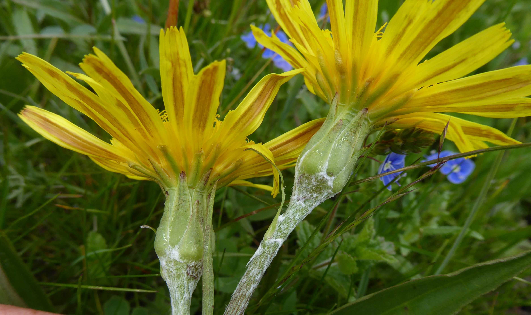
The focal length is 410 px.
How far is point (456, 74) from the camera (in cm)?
8.2
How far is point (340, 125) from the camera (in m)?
0.082
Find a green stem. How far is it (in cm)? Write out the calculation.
Pixel: (475, 206)
Opposite edges: (439, 274), (516, 118)
Span in pixels = √((516 - 439)² + (274 - 118)²) = 174 px
Physical span ≈ 4.9 cm
Depth = focal length × physical span / span in pixels = 410 × 4.9 / 174 = 11.5 cm
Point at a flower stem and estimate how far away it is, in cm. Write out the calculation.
Pixel: (276, 238)
Opposite edges: (227, 314), (317, 180)
Span in pixels = √((317 - 227)² + (314 - 180)²) = 161 px
Physical span ≈ 3.1 cm
Depth = focal length × physical span / span in pixels = 410 × 3.1 / 161 = 7.9 cm
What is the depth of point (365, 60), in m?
0.083
